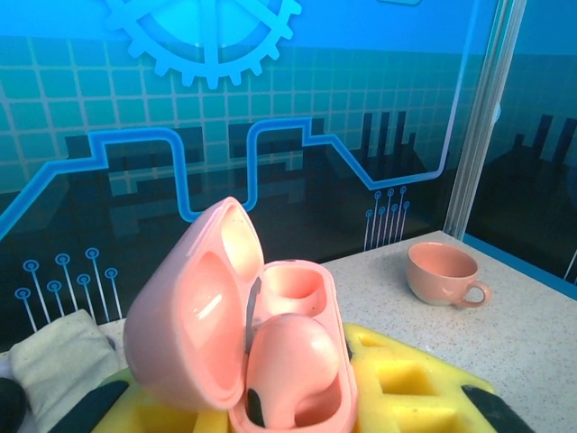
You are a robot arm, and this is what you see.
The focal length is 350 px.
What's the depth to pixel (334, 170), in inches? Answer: 26.1 inches or so.
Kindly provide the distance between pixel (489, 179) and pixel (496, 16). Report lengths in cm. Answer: Around 33.7 centimetres.
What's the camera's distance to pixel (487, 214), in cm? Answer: Approximately 82.9 centimetres.
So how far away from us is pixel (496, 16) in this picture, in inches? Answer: 27.7 inches, roughly.
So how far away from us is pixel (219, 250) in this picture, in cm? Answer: 7.7 centimetres, roughly.
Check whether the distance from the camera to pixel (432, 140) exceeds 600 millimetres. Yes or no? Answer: yes
